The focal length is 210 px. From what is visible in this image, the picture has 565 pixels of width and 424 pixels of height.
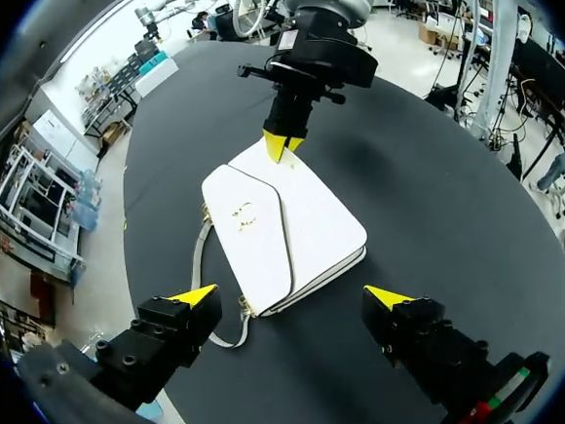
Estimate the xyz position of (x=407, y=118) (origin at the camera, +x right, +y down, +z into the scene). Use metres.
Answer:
(0.228, -0.175, 0.301)

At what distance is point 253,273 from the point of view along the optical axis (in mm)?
204

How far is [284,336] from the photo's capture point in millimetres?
208

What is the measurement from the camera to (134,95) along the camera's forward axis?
128.85 inches

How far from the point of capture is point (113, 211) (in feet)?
6.44

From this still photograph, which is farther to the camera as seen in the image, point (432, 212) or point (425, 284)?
point (432, 212)

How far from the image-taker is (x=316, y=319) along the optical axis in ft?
0.69

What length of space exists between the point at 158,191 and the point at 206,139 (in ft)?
0.52

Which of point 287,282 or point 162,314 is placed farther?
point 287,282

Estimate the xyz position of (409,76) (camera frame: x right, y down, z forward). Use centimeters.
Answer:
(126.7, -139.5, 145.7)

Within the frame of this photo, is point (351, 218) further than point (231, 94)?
No

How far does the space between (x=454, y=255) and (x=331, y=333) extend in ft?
0.59

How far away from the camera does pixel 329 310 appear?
0.686ft

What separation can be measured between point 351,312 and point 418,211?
0.507 ft

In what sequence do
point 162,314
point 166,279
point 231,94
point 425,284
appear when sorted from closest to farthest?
point 162,314 → point 425,284 → point 166,279 → point 231,94

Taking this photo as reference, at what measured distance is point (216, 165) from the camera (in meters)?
0.37

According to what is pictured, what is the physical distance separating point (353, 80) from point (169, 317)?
212 millimetres

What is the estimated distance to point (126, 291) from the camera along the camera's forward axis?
133.5 cm

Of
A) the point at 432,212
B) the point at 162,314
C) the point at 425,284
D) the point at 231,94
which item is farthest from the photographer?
the point at 231,94

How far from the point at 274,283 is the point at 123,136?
4839 mm

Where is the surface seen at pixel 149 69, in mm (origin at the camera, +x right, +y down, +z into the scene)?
(-1338, -1426, 1360)

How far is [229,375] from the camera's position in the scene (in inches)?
7.81

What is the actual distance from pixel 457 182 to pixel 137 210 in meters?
0.63
